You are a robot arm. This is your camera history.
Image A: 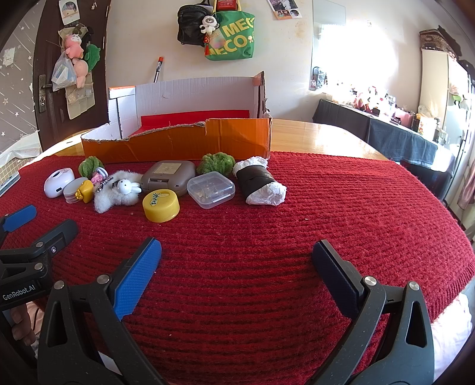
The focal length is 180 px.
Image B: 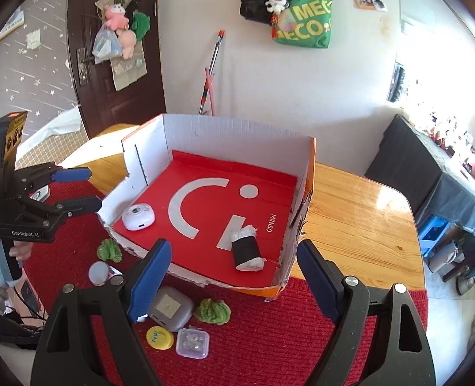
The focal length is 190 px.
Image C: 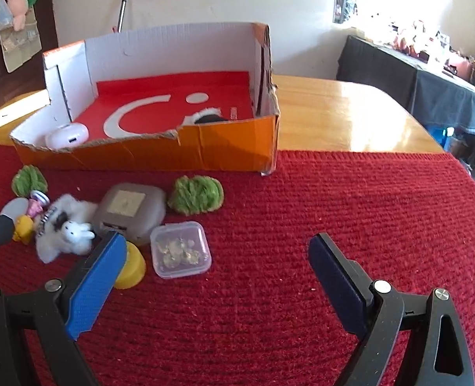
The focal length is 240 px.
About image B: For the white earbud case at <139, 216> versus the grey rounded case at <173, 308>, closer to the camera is the grey rounded case.
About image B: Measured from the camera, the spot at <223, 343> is 158 mm away.
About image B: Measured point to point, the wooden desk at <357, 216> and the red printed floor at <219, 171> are 265 mm apart.
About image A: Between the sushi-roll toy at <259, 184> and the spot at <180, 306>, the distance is 100 mm.
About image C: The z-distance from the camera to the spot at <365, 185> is 202 mm.
